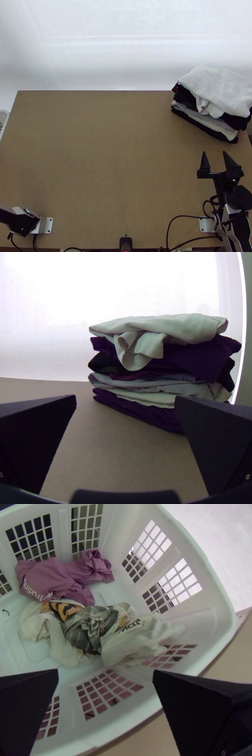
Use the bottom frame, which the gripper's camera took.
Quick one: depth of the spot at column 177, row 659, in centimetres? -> Around 25.6 centimetres.
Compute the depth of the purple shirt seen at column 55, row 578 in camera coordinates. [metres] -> Around 0.353 metres.
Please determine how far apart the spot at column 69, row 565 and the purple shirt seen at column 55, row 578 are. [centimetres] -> Around 6.7 centimetres.
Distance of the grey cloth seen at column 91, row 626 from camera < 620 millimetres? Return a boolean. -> True
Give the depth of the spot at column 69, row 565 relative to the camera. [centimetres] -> Around 39.3 centimetres.
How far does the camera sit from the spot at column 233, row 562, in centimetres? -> Around 35.4 centimetres.
